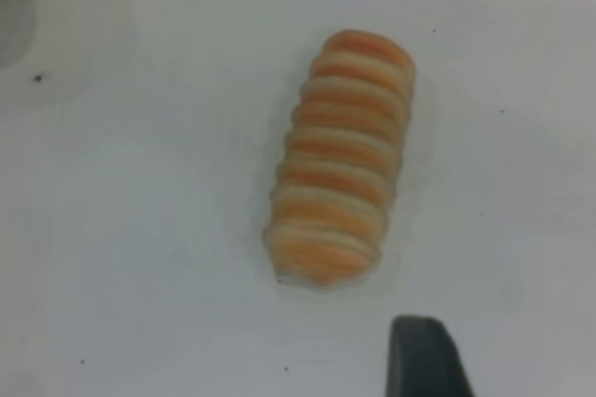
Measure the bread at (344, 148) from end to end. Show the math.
Physical size ≈ 14.1 cm
Edge pixels: (313, 280), (372, 34)
Size in the image = √((372 − 313)² + (280 − 34)²) = 253 px
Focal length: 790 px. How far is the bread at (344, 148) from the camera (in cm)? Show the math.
Distance from the camera = focal length × physical size ÷ size in the image = 790 × 14.1 ÷ 253 = 44.0 cm
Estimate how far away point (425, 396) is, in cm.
10.1
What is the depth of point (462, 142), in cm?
45.4
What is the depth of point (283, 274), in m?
0.413
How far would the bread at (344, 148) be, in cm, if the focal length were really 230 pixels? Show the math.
Distance from the camera = focal length × physical size ÷ size in the image = 230 × 14.1 ÷ 253 = 12.8 cm
